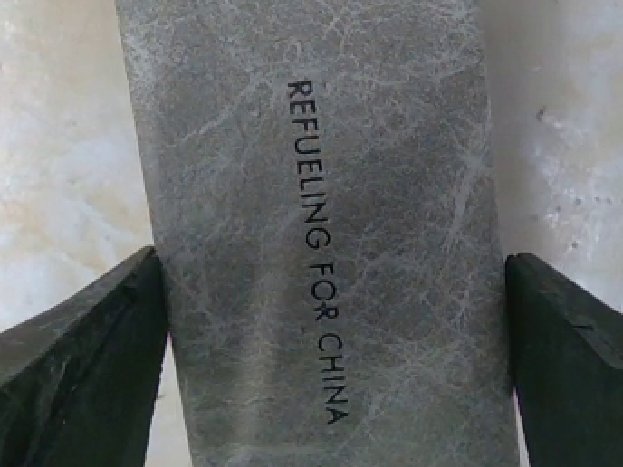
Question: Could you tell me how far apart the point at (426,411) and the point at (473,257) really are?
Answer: 0.031 m

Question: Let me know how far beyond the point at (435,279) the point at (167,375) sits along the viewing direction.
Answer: 0.051 m

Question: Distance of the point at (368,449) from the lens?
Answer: 0.140 m

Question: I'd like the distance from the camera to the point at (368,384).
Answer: 0.136 m

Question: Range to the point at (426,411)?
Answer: 0.137 m

